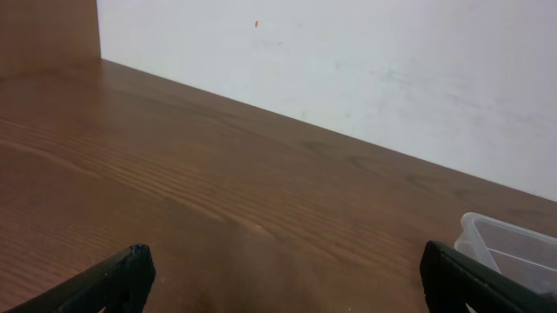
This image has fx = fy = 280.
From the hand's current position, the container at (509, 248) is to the right.
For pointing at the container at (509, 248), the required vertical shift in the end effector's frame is down.
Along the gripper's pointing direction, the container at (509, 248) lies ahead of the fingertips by 144 millimeters.
